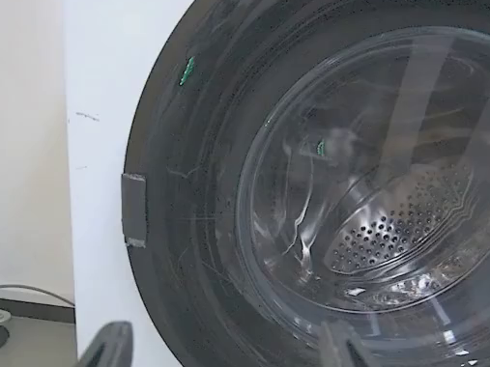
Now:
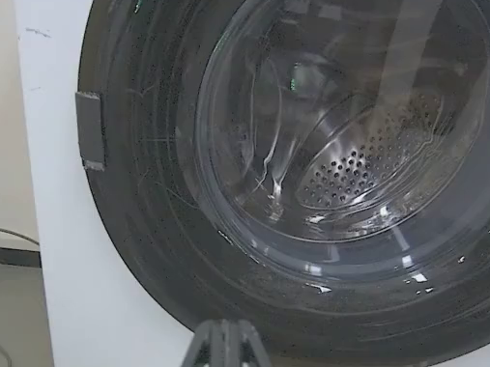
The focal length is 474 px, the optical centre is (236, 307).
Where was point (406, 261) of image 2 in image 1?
[448, 336]
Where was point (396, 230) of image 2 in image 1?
[435, 301]
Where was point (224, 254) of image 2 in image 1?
[260, 327]
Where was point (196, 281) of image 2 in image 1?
[232, 355]
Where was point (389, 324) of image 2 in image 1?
out of view
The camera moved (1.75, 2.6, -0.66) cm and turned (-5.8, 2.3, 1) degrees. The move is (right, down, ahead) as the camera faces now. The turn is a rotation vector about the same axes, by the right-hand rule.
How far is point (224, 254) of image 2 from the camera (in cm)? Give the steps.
Same point in image 1: (260, 327)
Lens distortion: small
Without the rotation = (260, 327) rotated by (5.8, -2.3, -1) degrees = (241, 279)
Disparity in y = 279 - 254 = 25 px
Pixels from centre = 279 - 307 = -28 px
Depth = (focal length * move down - pixels from centre * move ahead) / disparity = (474 * 2.6 - (-28) * (-0.66)) / 25 = (1232.4 - 18.48) / 25 = 1213.92 / 25 = 48.6 cm
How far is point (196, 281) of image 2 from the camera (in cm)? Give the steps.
Same point in image 1: (232, 355)
Lens distortion: small
Without the rotation = (232, 355) rotated by (5.8, -2.3, -1) degrees = (213, 307)
Disparity in y = 307 - 281 = 26 px
Pixels from centre = 307 - 307 = 0 px
Depth = (focal length * move down - pixels from centre * move ahead) / disparity = (474 * 2.6 - 0 * (-0.66)) / 26 = (1232.4 - 0) / 26 = 1232.4 / 26 = 47.4 cm
